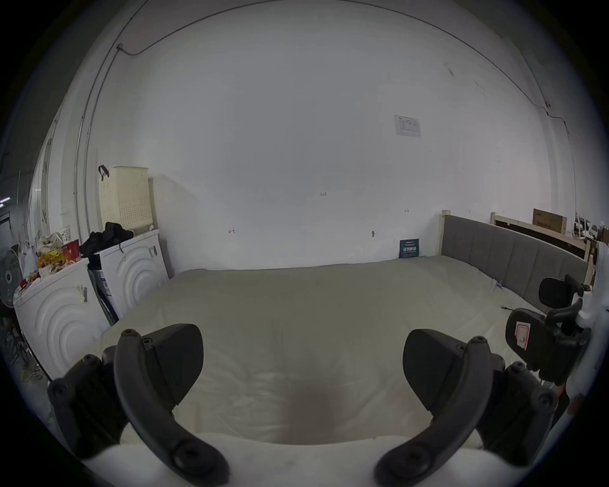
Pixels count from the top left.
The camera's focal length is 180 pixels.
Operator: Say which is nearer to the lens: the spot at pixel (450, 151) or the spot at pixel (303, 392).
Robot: spot at pixel (303, 392)
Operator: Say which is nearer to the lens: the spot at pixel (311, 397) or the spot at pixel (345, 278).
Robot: spot at pixel (311, 397)
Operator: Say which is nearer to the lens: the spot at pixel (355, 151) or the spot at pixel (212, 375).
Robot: spot at pixel (212, 375)
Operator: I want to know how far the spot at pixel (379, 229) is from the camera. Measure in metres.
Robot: 1.191
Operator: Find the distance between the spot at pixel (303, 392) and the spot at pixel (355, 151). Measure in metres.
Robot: 1.259
